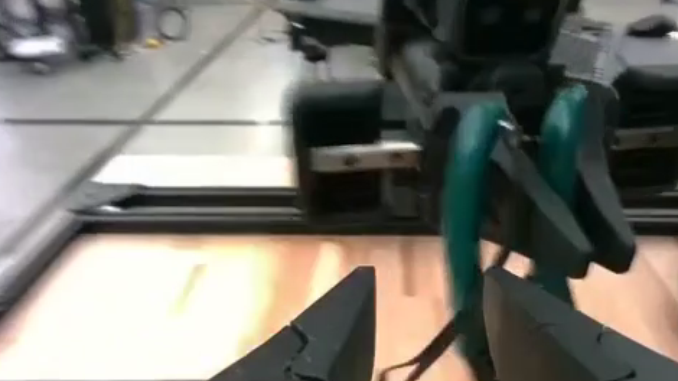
How far would I have to move to get from the surface at (139, 318) to the surface at (231, 130) in a straight line (centimetres)?
233.3 cm
How far would I have to move to get from the surface at (654, 332) to the surface at (256, 54) in a straight line (centimetres)?
367.0 cm
How far would I have to move to get from the surface at (119, 341) to the surface at (511, 207) in a straight line (centimetres)?
38.1 cm
Is the surface at (231, 130) more in the foreground than the surface at (511, 207)?
no
